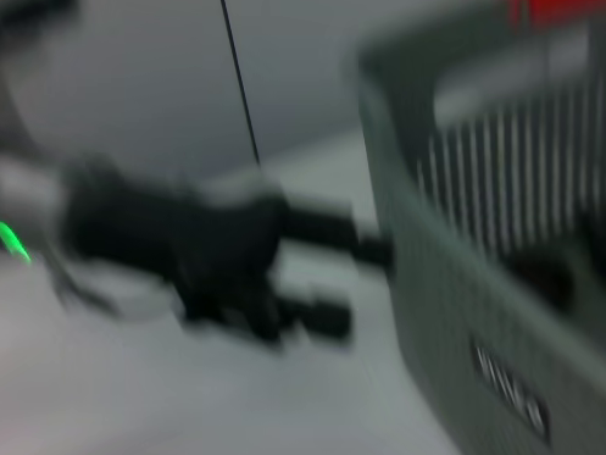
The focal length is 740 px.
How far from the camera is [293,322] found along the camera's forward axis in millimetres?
384

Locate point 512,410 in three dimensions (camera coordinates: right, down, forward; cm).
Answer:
(9.1, 8.0, 32.3)

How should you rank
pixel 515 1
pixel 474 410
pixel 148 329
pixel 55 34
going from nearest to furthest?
pixel 474 410
pixel 515 1
pixel 148 329
pixel 55 34

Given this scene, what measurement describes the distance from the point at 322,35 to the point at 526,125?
13.45 inches

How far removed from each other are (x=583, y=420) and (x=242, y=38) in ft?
1.901

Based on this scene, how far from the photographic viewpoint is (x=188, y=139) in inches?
31.81

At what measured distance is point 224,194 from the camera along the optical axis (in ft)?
2.389

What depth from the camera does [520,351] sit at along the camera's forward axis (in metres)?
0.296

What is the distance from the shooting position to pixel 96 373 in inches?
20.91

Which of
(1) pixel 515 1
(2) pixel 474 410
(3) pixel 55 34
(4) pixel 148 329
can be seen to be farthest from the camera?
(3) pixel 55 34

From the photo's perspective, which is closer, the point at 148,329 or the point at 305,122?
the point at 148,329

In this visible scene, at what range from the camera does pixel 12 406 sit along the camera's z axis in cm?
52.1

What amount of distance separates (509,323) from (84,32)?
56.9 centimetres

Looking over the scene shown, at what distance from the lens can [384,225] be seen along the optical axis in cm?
39.3

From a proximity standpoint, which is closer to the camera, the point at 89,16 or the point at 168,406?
the point at 168,406

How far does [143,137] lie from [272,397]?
1.334ft

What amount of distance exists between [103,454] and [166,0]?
1.463ft

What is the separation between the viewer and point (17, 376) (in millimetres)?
546

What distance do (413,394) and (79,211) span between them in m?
0.229

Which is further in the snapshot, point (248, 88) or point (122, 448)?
point (248, 88)

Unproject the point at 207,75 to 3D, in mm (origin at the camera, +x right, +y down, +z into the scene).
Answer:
(-99, -158, 774)

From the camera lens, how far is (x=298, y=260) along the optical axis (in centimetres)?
59.7

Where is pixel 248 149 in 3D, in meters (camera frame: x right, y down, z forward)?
(-0.062, -0.087, 0.829)
